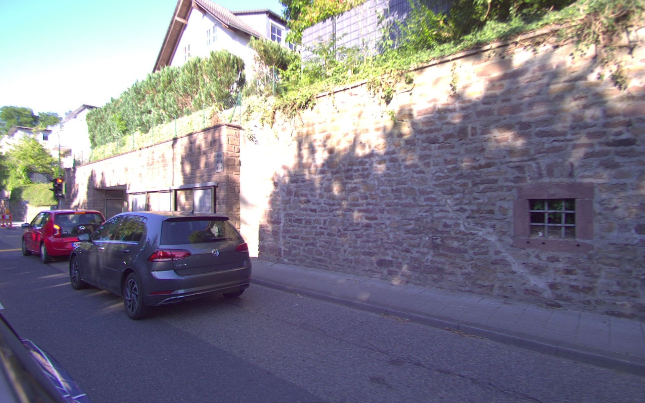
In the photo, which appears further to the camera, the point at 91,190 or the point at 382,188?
the point at 91,190

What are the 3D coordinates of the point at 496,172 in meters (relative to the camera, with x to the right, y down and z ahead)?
(2.72, -0.42, 5.09)

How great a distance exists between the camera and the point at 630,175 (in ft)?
13.6

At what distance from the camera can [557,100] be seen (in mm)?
4602

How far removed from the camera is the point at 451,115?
551 centimetres

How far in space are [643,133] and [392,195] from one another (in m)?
3.44

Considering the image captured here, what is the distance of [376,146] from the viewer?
6.42 m

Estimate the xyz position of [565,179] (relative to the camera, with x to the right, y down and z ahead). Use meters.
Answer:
(3.38, -0.28, 4.56)

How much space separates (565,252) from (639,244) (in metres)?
0.74

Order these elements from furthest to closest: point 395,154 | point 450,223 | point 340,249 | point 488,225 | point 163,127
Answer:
point 163,127 > point 340,249 > point 395,154 > point 450,223 > point 488,225

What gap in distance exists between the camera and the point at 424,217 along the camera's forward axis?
586cm

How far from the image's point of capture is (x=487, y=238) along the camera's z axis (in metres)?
5.23

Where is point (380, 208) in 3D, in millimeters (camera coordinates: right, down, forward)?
(1206, 141, 6402)

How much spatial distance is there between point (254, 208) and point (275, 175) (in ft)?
9.06

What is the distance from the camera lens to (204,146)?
10.8 m

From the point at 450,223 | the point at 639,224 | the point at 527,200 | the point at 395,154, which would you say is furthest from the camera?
the point at 395,154

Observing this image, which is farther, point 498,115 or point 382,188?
point 382,188

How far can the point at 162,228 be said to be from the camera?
14.8ft

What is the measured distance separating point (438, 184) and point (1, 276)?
9.30 m

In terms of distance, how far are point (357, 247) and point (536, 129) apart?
363 centimetres

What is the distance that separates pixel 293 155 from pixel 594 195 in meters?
5.55

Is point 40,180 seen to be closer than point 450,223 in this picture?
No

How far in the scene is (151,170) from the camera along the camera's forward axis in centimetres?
1347
